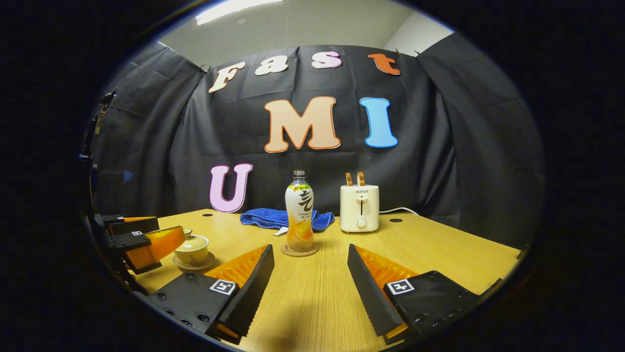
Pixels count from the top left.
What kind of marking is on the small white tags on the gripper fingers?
They have black-and-white square patterns that look like fiducial markers.
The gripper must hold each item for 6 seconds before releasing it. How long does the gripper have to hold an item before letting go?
It has to hold each item for 6 seconds.
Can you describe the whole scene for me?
A light wooden table holds a drink bottle on a coaster, a cream toaster with two slices sticking out, a blue cloth and a small lidded cup on a saucer. Behind it hangs a dark curtain with colorful letters spelling "Fast UMI". Black and orange gripper fingers reach in from the bottom, and more gripper parts are visible at the left.
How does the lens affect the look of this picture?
It gives a wide fisheye view, with a curved image surrounded by black at the edges.
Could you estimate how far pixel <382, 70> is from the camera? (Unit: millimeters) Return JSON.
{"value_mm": 643}
